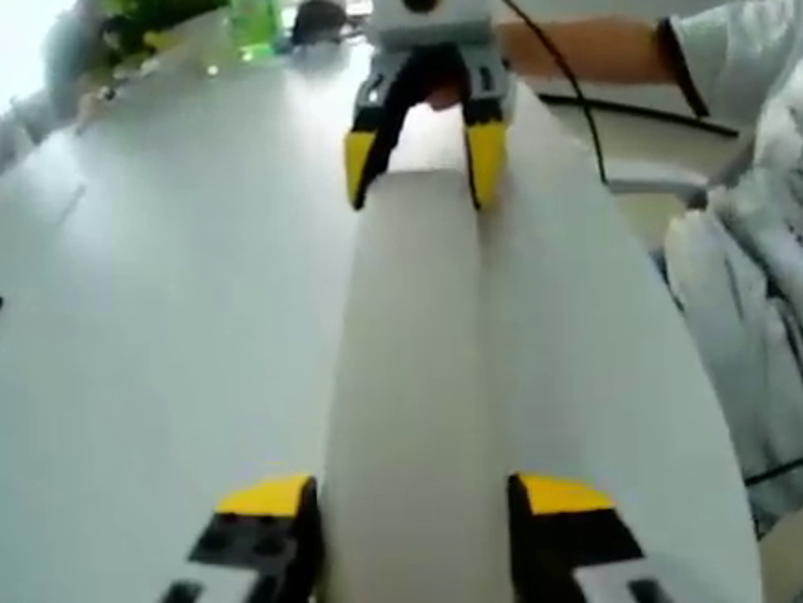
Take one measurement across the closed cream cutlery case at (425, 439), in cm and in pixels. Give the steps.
Actual size ≈ 5.2 cm
Opposite edges: (326, 439), (492, 439)
Apparent size = 492 - 326 = 166 px
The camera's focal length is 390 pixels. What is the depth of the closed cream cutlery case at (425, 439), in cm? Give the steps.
Depth = focal length * actual size / apparent size = 390 * 5.2 / 166 = 12.2 cm
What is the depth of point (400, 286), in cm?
15.8
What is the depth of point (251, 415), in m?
0.16
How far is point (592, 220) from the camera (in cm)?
23.8
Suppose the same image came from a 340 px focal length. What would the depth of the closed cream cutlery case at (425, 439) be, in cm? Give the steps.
Depth = focal length * actual size / apparent size = 340 * 5.2 / 166 = 10.7 cm
